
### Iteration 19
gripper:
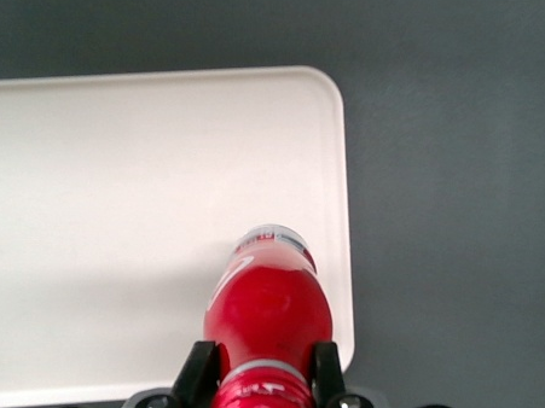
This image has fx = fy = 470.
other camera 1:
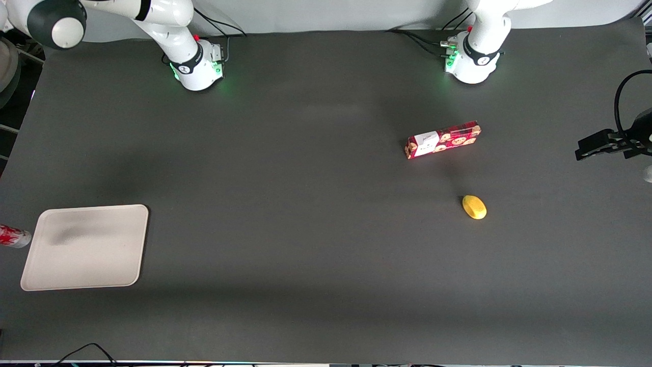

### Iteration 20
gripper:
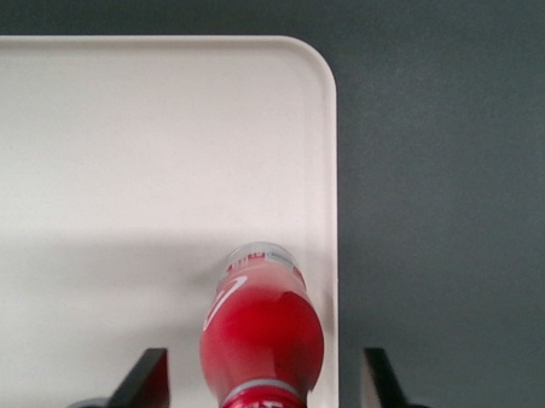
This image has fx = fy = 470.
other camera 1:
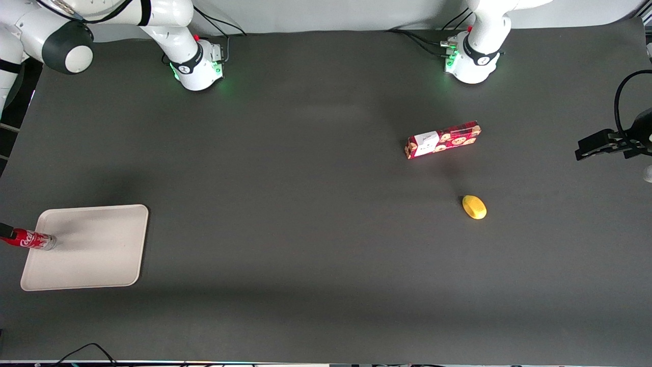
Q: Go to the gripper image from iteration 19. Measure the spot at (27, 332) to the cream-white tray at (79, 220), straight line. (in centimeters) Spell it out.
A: eleven centimetres
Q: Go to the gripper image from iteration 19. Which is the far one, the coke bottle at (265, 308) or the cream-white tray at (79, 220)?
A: the cream-white tray
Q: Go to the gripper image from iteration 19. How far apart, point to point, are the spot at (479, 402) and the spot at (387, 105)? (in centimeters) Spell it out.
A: twenty-eight centimetres
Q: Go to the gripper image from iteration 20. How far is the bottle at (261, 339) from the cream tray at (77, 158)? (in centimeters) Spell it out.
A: eighteen centimetres
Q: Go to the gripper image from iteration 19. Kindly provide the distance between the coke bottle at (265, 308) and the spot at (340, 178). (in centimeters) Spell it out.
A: twenty-six centimetres
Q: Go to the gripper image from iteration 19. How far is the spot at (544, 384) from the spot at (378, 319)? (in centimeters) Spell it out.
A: seventeen centimetres
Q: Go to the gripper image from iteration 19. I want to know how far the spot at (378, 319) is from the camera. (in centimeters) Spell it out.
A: forty-one centimetres
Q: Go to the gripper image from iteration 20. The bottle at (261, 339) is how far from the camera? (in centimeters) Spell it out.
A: seventeen centimetres
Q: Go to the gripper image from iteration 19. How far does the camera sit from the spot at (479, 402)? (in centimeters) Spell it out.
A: forty-one centimetres
